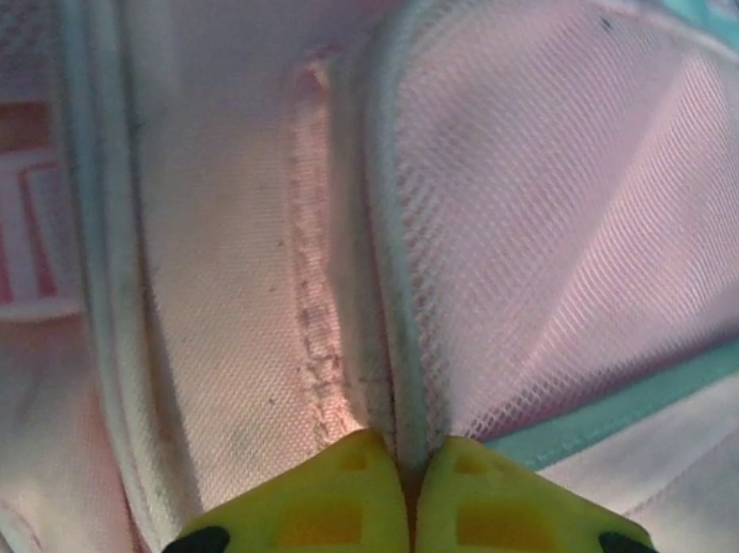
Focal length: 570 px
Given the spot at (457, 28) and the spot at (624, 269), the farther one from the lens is the spot at (624, 269).
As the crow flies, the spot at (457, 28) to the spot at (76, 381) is 0.12m.
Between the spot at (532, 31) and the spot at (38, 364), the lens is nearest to the spot at (532, 31).
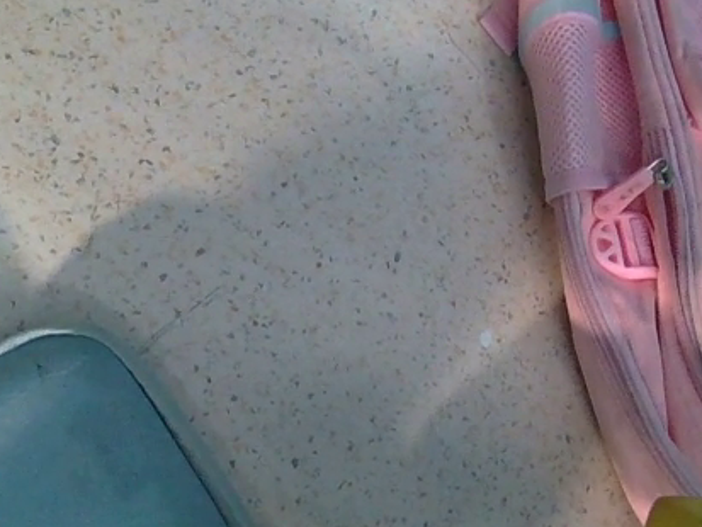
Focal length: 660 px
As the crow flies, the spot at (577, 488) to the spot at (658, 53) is 0.22m.
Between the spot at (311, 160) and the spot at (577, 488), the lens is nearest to the spot at (311, 160).
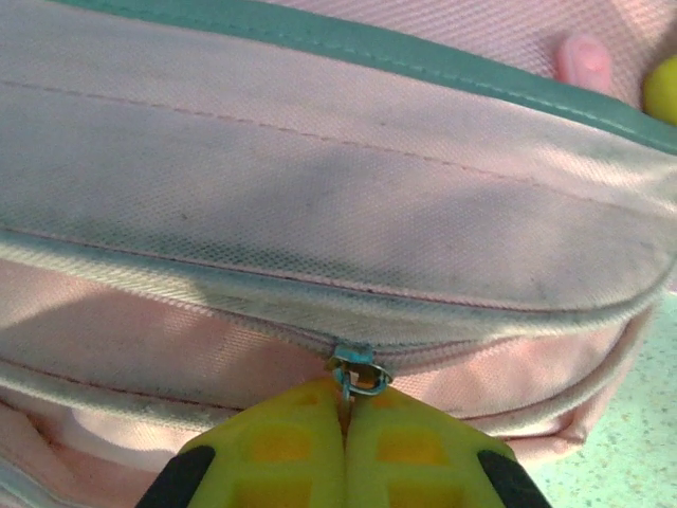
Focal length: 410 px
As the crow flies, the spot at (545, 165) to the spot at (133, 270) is 0.09m.
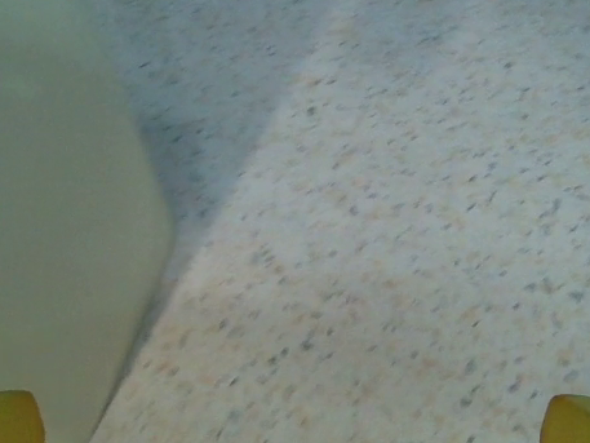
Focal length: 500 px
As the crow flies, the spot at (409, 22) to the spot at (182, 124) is 0.13m.
